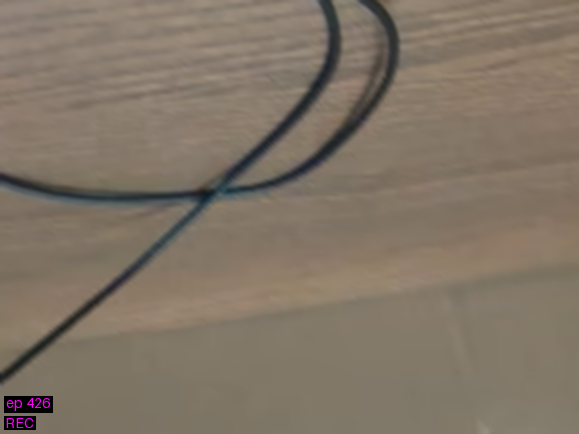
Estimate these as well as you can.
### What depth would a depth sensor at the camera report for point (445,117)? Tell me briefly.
The camera is separated from point (445,117) by 46.2 cm.

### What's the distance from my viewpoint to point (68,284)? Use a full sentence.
The distance between the camera and point (68,284) comes out to 55.5 cm.

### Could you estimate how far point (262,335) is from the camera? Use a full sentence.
The distance between the camera and point (262,335) comes out to 63.9 cm.

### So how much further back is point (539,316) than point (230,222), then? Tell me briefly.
The range offset of point (539,316) beyond point (230,222) is 13.1 cm.

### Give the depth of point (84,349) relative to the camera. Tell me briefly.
Point (84,349) is at a depth of 63.0 cm.

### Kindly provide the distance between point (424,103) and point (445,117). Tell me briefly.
Point (424,103) and point (445,117) sit about 1.9 cm from each other.

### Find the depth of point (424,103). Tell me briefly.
Point (424,103) is at a depth of 45.0 cm.

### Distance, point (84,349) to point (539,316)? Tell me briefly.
Point (84,349) and point (539,316) are 33.7 cm apart.

